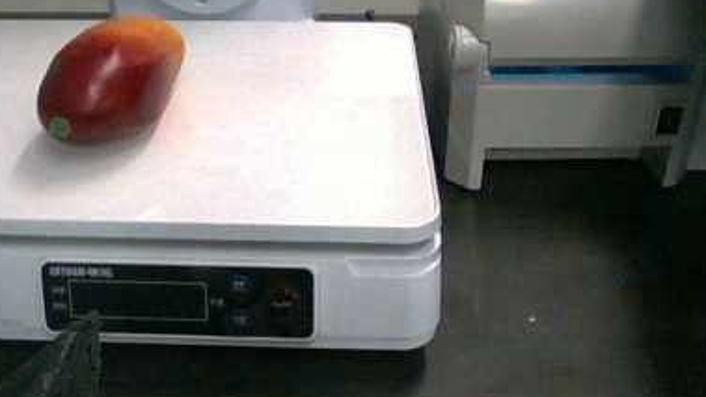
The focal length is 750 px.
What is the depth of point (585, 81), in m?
0.496
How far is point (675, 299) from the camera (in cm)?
43.8
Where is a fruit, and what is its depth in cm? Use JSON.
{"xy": [105, 88], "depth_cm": 38.1}
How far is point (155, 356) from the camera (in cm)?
39.1
